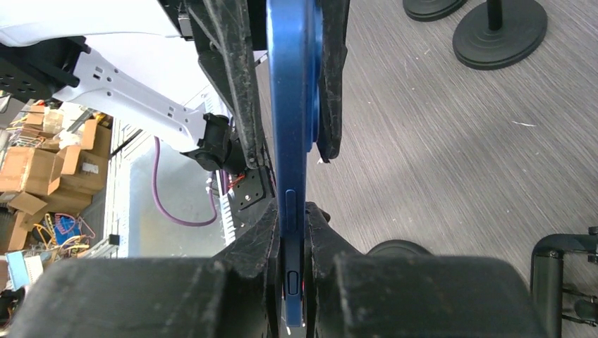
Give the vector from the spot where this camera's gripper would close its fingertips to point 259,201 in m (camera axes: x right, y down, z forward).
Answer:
(-0.074, 0.044, 0.431)

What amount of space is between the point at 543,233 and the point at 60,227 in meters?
3.430

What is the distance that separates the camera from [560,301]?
297mm

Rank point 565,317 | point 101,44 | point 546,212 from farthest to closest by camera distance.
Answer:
point 101,44
point 546,212
point 565,317

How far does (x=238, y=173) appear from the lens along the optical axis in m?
0.618

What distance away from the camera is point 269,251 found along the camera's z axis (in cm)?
8.3

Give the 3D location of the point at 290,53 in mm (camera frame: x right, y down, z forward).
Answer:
(-2, -23, 61)

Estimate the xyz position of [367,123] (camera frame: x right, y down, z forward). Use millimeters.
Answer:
(112, -78, 509)

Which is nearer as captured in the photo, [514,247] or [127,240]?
[514,247]

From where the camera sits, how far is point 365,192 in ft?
1.551

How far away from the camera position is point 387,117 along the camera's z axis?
0.491 metres

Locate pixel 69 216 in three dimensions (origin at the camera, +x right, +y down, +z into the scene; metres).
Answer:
(-2.173, 0.438, 2.836)

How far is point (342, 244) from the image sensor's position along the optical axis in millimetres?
89

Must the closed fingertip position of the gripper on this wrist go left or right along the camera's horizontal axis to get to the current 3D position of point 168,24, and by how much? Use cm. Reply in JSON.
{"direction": "left", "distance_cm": 10.6}

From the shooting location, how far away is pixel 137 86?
425mm

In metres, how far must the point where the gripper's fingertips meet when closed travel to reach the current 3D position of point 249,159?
0.052

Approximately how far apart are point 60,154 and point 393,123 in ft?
10.629

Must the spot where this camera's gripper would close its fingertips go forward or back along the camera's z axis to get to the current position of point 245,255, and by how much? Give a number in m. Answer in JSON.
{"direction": "back", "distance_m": 0.070}

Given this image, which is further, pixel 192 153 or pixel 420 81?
pixel 192 153

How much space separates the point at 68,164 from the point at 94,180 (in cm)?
25.4

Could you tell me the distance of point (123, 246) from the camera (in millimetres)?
804

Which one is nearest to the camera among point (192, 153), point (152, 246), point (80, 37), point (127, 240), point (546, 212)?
point (546, 212)

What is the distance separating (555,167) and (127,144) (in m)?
1.071

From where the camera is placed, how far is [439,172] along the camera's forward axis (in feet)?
1.379

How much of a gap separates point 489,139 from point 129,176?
0.920 metres

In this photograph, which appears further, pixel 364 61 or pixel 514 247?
pixel 364 61

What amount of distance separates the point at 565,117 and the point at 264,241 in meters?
0.431
